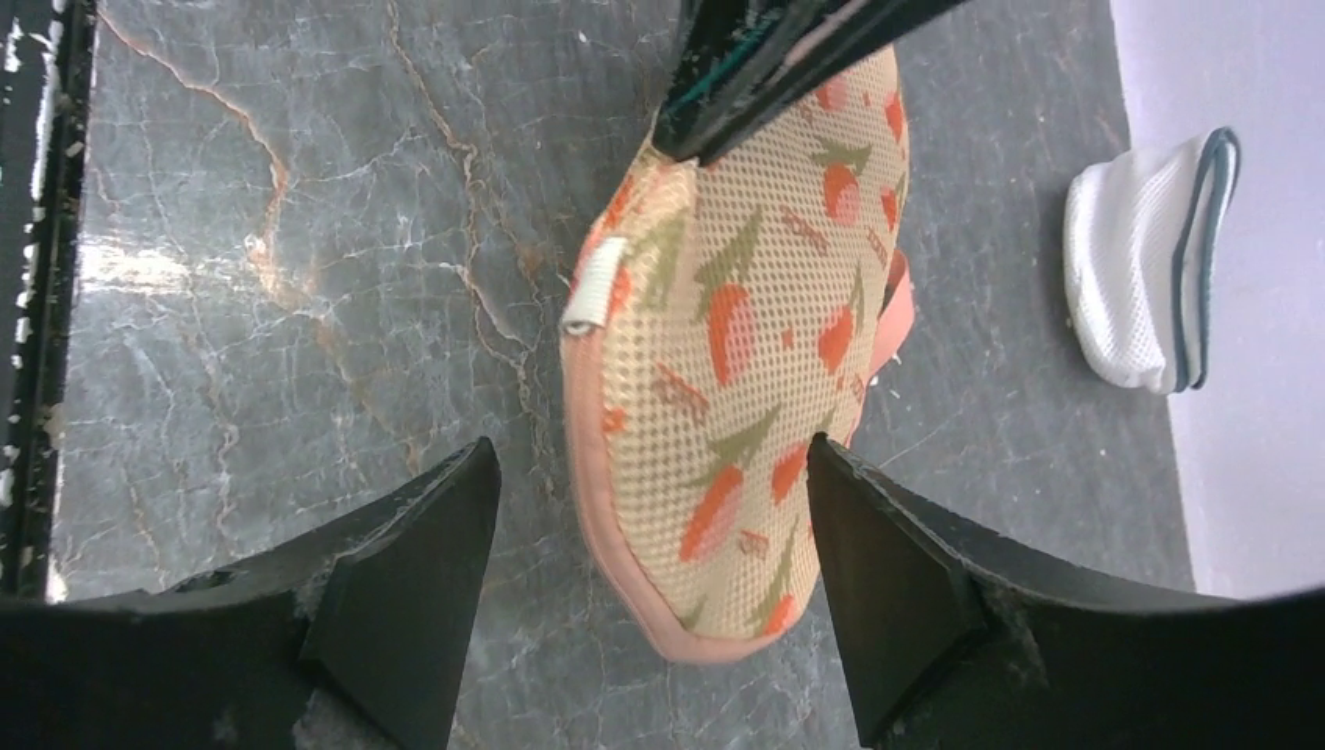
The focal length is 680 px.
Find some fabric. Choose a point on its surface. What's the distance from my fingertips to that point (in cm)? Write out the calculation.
Where the fingertips would meet: pixel (651, 453), depth ≈ 15.0 cm
Fabric: pixel (1147, 202), depth ≈ 43.4 cm
Forward = object depth - fingertip depth = 43.4 - 15.0 = 28.4 cm
Right of the fingertips ≈ 31.8 cm
Down from the fingertips ≈ -13.0 cm
Straight-line distance = sqrt(forward^2 + right^2 + down^2) = sqrt(28.4^2 + 31.8^2 + (-13.0)^2) = 44.6 cm
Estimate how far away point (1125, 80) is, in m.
0.610
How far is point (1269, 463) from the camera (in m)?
0.528
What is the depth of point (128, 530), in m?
0.185
